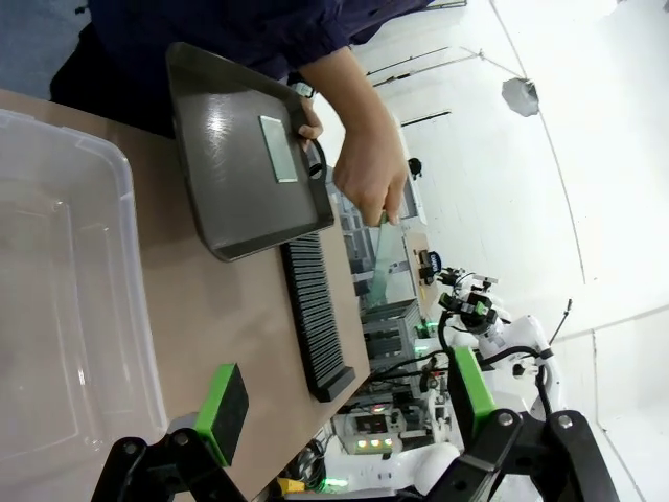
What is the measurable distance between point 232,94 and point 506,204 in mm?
4142

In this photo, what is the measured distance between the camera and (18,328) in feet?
0.868

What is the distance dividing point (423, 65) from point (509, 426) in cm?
495.8

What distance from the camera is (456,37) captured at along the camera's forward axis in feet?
13.364

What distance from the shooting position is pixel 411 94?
14.286 ft

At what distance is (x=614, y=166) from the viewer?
350.9cm

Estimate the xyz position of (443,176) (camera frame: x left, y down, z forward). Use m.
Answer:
(-1.290, -0.950, 4.299)

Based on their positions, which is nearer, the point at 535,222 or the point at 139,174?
the point at 139,174

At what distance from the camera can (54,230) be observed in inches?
12.89

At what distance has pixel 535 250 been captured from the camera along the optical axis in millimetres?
3968

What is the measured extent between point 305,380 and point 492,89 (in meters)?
4.388

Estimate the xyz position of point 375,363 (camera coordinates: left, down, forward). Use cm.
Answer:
(-30.0, 78.6, 269.8)

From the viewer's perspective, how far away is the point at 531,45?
3.722 meters

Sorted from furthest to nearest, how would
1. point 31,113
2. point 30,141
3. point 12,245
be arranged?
1. point 31,113
2. point 12,245
3. point 30,141

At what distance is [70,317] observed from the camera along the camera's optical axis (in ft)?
1.076

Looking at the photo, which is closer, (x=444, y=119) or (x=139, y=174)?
(x=139, y=174)

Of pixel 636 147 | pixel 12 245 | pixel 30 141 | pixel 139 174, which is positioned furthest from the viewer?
pixel 636 147

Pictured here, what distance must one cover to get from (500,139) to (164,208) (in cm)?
434.2

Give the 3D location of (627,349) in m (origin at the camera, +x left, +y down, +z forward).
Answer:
(-3.591, 1.145, 3.556)

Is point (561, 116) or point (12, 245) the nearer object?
point (12, 245)

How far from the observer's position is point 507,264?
13.444ft

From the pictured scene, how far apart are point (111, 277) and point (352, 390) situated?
835mm

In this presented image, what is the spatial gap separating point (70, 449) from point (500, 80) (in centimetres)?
489.1
